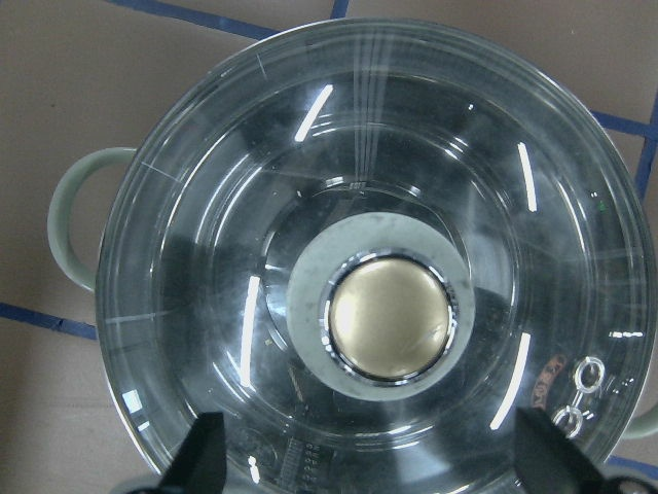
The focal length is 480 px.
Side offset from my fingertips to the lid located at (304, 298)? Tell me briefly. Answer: Just about 2.2 cm left.
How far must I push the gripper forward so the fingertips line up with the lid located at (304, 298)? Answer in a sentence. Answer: It's 1.3 cm.
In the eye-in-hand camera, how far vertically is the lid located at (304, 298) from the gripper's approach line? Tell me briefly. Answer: Target offset 3.9 cm up.
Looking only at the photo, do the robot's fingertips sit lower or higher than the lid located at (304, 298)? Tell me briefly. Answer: The robot's fingertips are lower in the photo.
